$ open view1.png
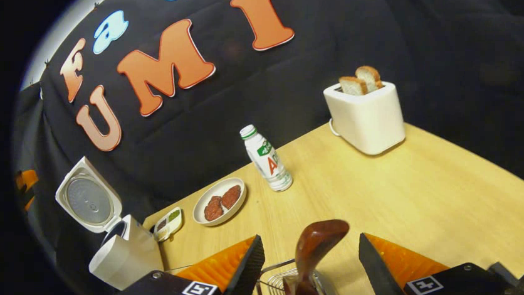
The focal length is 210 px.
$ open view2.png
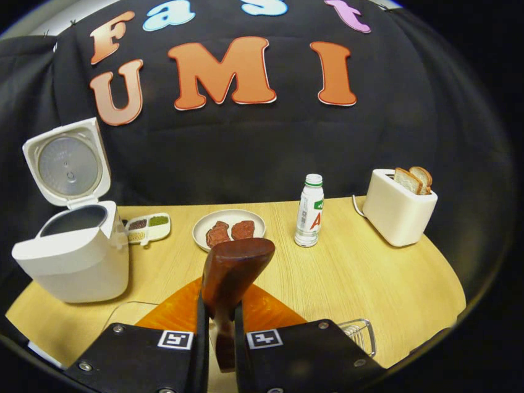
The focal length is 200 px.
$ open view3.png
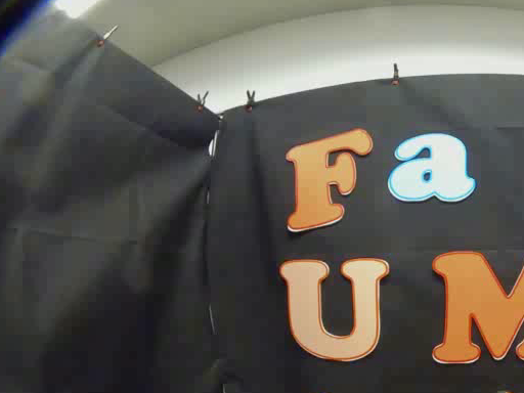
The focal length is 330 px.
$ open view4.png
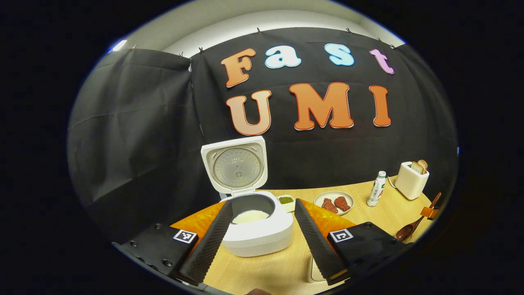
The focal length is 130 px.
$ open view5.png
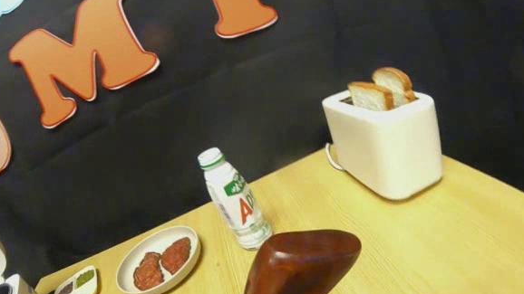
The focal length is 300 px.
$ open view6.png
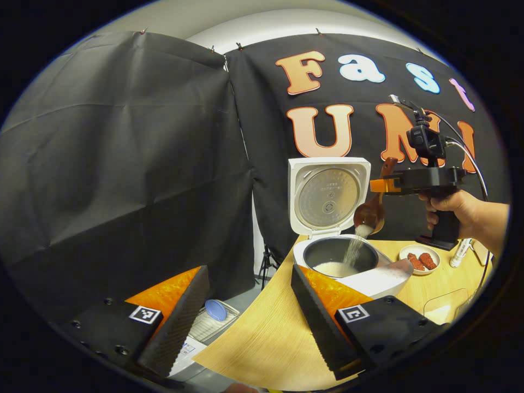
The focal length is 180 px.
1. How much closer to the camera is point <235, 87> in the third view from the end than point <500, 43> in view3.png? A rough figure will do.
227 mm
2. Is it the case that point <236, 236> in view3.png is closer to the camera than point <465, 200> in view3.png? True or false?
False
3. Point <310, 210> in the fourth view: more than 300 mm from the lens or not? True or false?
False
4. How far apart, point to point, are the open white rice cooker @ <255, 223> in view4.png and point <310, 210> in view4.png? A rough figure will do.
264 mm
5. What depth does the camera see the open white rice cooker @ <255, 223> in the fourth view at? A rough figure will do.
311 mm
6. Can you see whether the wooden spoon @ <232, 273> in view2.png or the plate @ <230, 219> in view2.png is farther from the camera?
The plate
